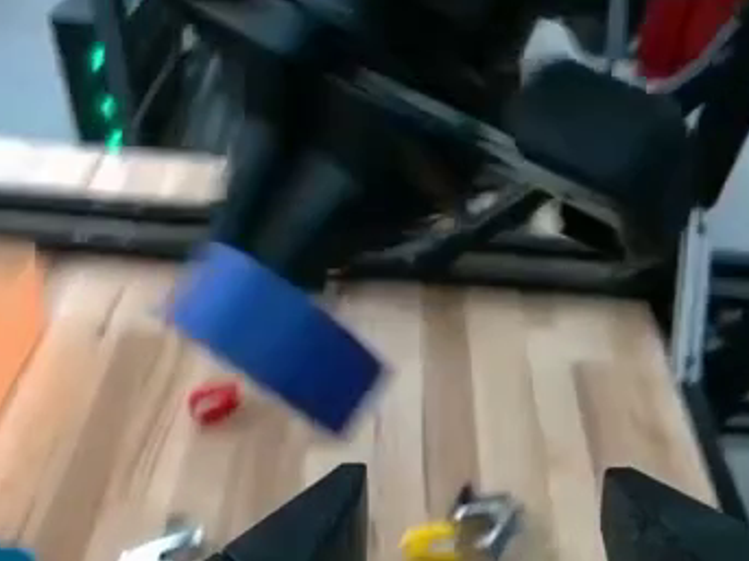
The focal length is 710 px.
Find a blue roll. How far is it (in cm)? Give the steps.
Pixel: (256, 319)
Edge pixels: (193, 277), (365, 396)
Span in pixels = √((365 - 193)² + (396 - 277)²) = 209 px
True span ≈ 5.5 cm
Depth = focal length × true span / span in pixels = 710 × 5.5 / 209 = 18.7 cm
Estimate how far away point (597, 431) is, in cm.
58.7
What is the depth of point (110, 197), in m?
0.695
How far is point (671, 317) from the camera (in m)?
0.684
